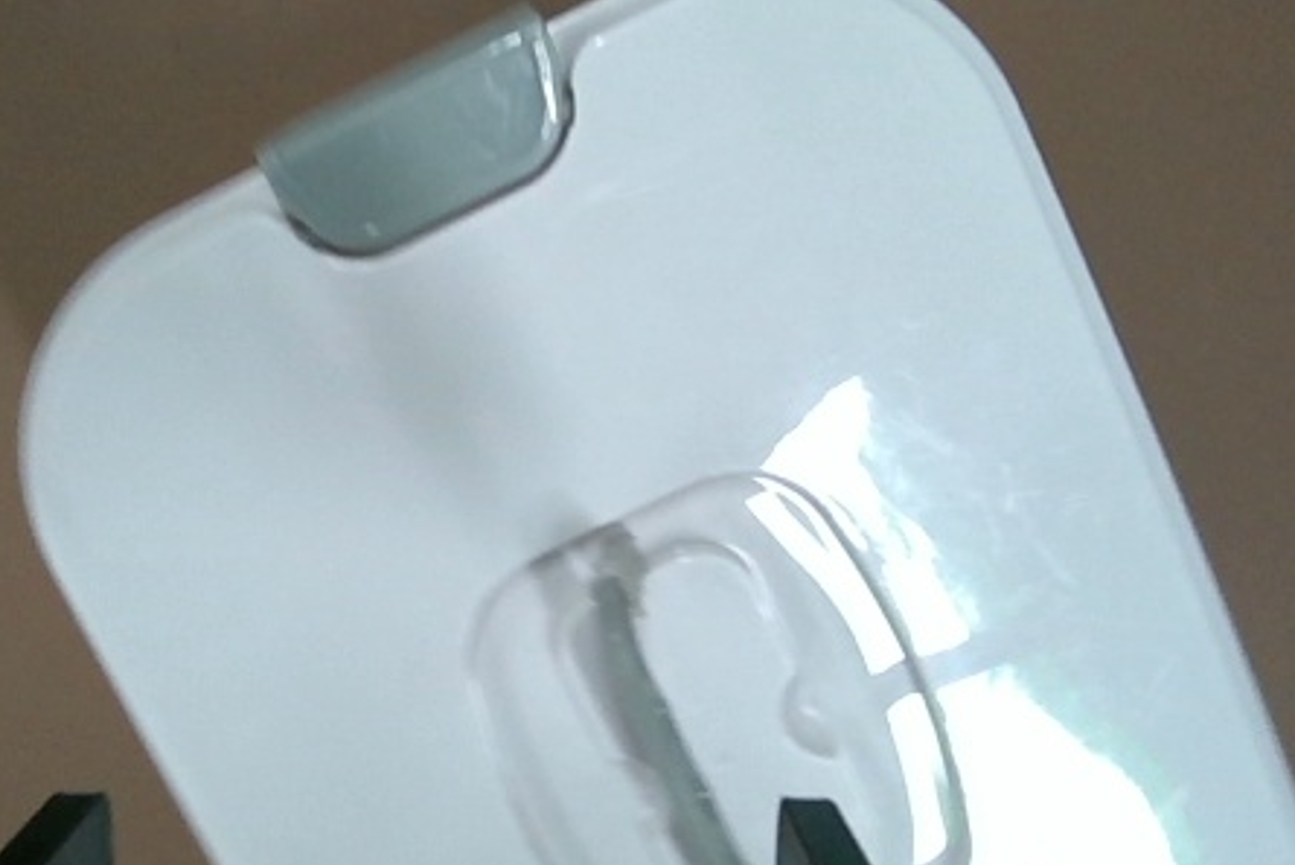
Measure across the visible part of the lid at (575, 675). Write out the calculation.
Actual size ≈ 23.5 cm
Endpoints: (196, 830), (1152, 440)
Apparent size = √((1152 - 196)² + (830 - 440)²) = 1032 px
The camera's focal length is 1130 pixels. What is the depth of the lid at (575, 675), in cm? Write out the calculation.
Distance from the camera = focal length × actual size / apparent size = 1130 × 23.5 / 1032 = 25.7 cm
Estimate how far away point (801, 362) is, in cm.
24.4
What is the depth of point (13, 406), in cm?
39.6
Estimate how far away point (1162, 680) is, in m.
0.257
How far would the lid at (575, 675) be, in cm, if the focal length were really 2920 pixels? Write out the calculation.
Distance from the camera = focal length × actual size / apparent size = 2920 × 23.5 / 1032 = 66.5 cm
